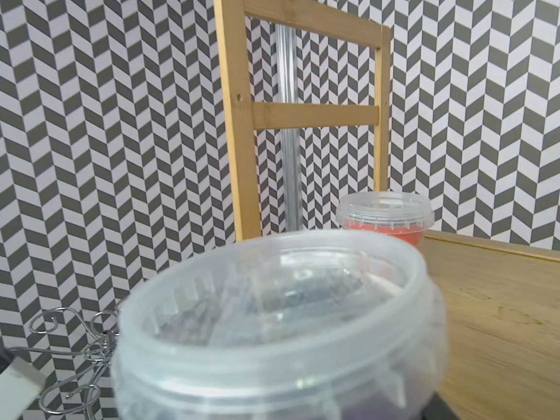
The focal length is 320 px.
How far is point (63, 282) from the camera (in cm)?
51.3
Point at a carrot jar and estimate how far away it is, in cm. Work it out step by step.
Location: (397, 214)
Edges: (340, 201), (432, 223)
Span in pixels = sqrt((432 - 340)^2 + (223 - 201)^2) = 95 px
Actual span ≈ 6.6 cm
Distance from the camera = focal length * actual span / span in pixels = 320 * 6.6 / 95 = 22.2 cm
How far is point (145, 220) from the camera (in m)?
0.59
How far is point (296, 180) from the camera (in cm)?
76.7
